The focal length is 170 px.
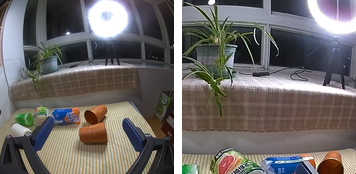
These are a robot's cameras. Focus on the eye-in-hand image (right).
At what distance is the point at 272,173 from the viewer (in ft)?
1.005

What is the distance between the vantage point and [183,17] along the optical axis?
3.239 ft

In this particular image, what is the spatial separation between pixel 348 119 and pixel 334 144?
4.18 inches

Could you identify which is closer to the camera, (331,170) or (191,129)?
(331,170)

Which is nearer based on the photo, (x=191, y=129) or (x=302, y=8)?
(x=191, y=129)

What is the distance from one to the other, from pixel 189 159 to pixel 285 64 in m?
1.063

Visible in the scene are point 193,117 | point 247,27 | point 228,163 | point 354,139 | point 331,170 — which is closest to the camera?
point 228,163

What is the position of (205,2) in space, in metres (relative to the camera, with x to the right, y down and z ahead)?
(-0.411, -0.639, 1.038)

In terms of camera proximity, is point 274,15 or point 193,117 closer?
point 193,117

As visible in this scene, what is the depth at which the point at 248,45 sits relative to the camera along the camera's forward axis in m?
1.204

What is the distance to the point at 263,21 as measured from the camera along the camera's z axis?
3.794 ft

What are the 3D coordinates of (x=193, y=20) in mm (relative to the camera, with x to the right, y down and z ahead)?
(-495, -489, 1012)

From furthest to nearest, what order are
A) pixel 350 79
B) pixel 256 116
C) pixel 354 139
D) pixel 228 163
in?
pixel 350 79 → pixel 354 139 → pixel 256 116 → pixel 228 163

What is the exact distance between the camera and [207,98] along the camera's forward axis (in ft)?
1.357

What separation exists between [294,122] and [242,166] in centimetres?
26.7

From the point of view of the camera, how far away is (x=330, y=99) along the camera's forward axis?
520mm

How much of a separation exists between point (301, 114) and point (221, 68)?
27.1 cm

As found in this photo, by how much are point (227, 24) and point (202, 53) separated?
0.682 m

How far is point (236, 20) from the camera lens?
110.5 cm

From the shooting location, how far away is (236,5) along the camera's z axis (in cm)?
110.2

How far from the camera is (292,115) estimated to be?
492mm

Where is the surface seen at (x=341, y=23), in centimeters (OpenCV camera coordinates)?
(30.4, -26.1, 58.8)

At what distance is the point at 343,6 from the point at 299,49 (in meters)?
0.745
